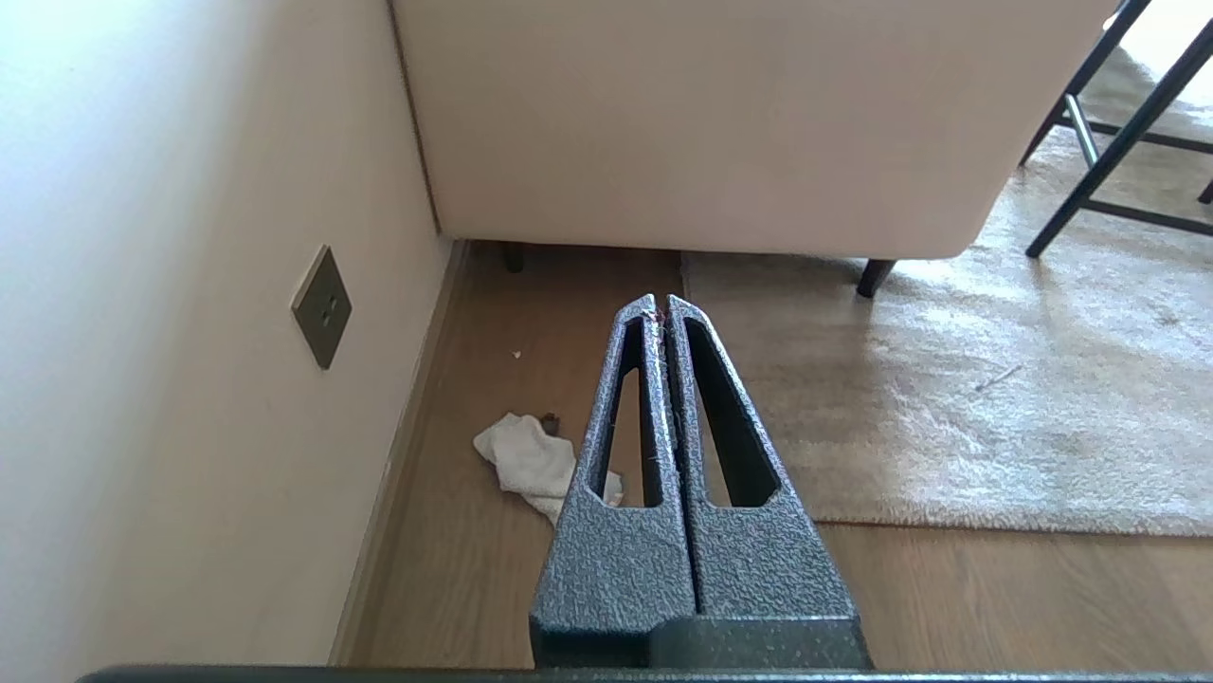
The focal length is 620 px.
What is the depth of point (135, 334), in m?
0.34
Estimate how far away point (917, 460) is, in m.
0.90
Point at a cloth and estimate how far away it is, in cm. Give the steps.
Position in the image: (533, 458)
Opposite edges: (508, 490), (546, 435)
Size in the image = √((546 - 508)² + (490 - 435)²) = 67 px
Physical size ≈ 9.3 cm
Depth = focal length × physical size / size in the image = 620 × 9.3 / 67 = 86.1 cm
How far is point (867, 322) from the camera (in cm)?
108.0
